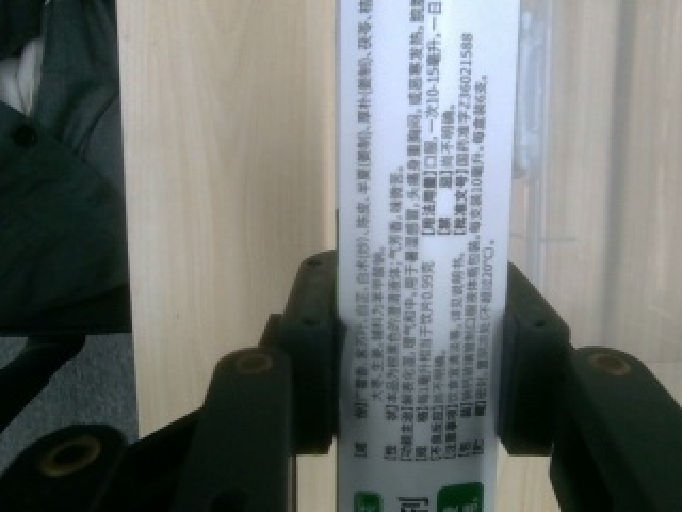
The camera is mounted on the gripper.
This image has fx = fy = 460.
### Can you tell how far the box @ x=427, y=161 is from the camera? No need to be exact.
7 centimetres

### Less than 50 centimetres between the lens and the bin wall @ x=655, y=182? Return a boolean.
true

### how far is the box @ x=427, y=161 from the bin wall @ x=655, y=182 in real life
No need to be exact.
29 centimetres

### Is the point at x=529, y=365 more distant from the camera than 5 centimetres? Return a boolean.
true

### Q: distance between the point at x=39, y=118 and the point at x=224, y=350? No need to be exact.
23 centimetres

### Find the distance between the point at x=231, y=397 and the camera. No need to be exact.
6 centimetres

